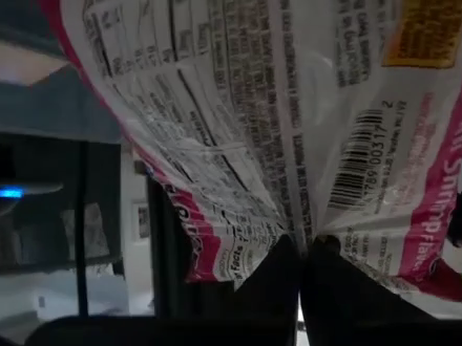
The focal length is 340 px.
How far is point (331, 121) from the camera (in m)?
0.095
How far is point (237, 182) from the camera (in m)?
0.105
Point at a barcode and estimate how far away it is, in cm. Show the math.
Position in the image: (355, 164)
Opposite edges: (345, 210), (370, 110)
Apparent size = √((370 - 345)² + (210 - 110)²) = 103 px
Actual size ≈ 3.1 cm
Depth = focal length · actual size / apparent size = 340 · 3.1 / 103 = 10.2 cm
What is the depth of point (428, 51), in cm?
8.9
